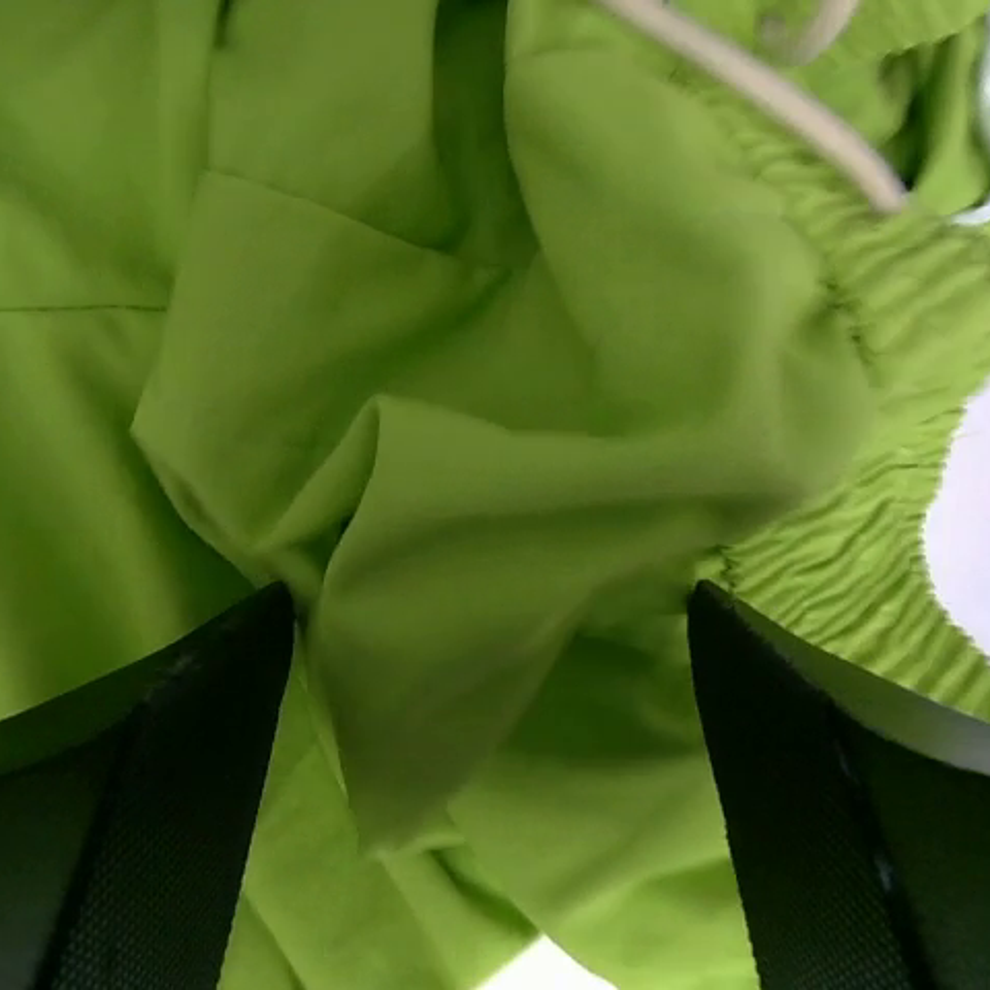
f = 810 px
Operator: how much left or right till im lined up with the green shorts seen at (x=448, y=537)
Use m.
Robot: Left by 0.005 metres
